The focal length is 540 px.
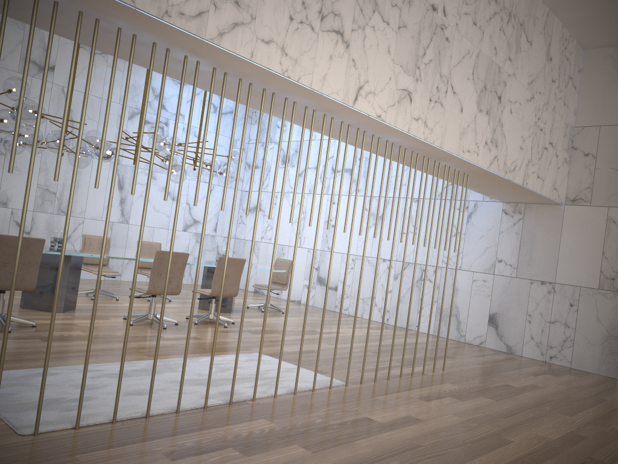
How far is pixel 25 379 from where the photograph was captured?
13.1 ft

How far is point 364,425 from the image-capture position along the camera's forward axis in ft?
13.4

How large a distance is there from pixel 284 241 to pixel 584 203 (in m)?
6.57

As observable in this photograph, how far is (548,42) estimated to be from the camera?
747 cm

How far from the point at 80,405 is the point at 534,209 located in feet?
25.2

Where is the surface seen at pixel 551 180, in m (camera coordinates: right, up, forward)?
(3.63, 0.77, 7.99)

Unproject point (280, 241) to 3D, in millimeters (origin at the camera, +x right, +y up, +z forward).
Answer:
(-684, -238, 12768)

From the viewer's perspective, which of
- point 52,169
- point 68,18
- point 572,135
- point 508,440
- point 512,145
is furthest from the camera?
point 52,169

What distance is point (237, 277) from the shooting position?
7.79 meters

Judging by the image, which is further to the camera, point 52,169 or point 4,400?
point 52,169

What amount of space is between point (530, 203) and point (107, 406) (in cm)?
742

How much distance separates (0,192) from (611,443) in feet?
33.1

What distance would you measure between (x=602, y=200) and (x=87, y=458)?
7.90m

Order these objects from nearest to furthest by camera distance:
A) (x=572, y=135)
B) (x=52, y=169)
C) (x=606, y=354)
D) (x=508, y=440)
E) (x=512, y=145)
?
(x=508, y=440), (x=512, y=145), (x=606, y=354), (x=572, y=135), (x=52, y=169)

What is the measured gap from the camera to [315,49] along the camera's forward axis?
4115mm

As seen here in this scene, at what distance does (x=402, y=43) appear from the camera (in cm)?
494

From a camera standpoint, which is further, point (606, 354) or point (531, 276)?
point (531, 276)

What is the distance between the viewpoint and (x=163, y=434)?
336 cm

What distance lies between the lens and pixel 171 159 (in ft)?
11.7

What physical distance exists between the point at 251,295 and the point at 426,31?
8.38 metres

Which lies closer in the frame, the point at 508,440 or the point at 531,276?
the point at 508,440

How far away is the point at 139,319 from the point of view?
6896 mm

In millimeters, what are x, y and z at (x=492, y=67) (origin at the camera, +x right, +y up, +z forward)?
(2151, 1931, 6285)
